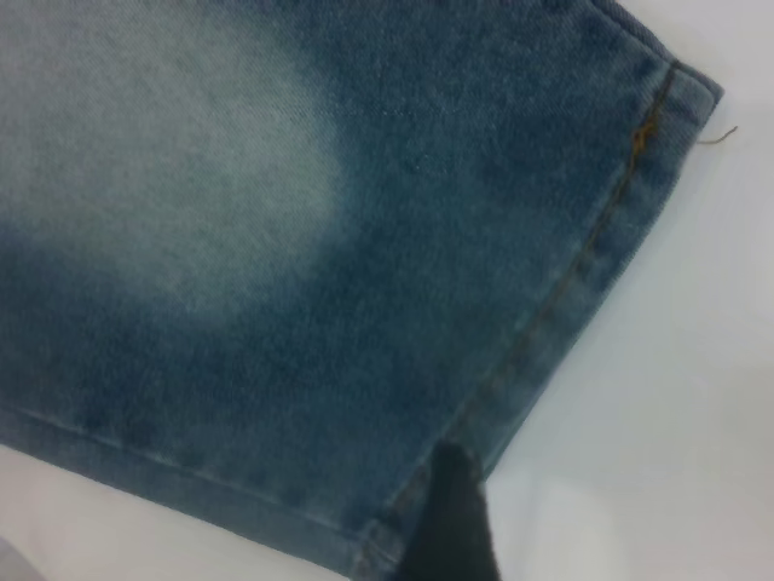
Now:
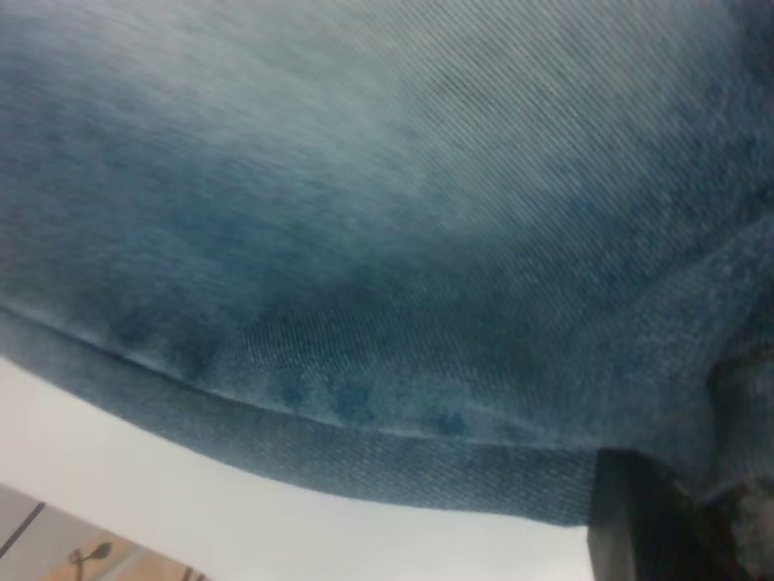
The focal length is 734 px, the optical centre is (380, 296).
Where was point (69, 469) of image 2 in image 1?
out of view
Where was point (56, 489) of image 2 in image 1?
out of view
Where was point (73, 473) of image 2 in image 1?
out of view
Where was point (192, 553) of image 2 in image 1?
out of view
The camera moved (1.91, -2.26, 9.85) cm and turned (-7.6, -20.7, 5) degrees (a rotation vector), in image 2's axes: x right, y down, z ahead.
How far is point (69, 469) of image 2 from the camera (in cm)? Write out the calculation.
Match in image 1: out of view, so can't triangulate
Depth by eye ~ 20.8 cm
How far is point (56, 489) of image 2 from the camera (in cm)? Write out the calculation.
Match in image 1: out of view, so can't triangulate
Depth by eye ~ 21.4 cm
